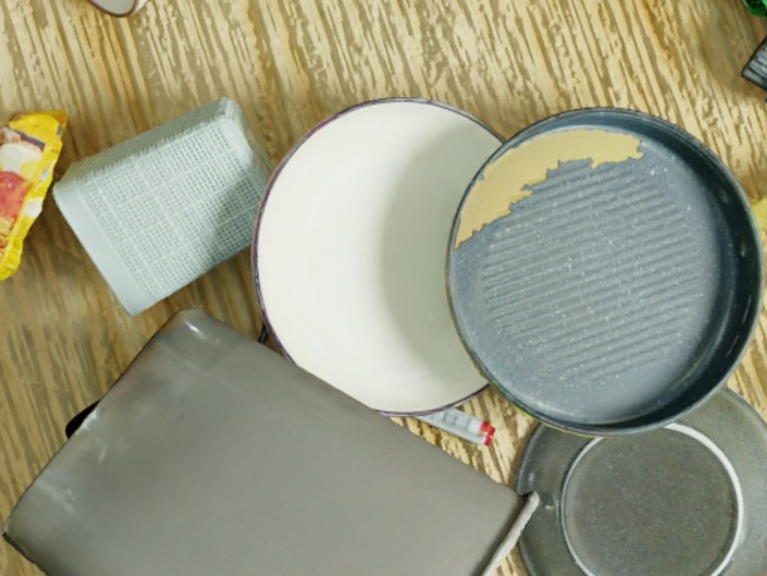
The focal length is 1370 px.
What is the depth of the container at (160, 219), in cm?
83.9
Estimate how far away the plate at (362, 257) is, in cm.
83.8
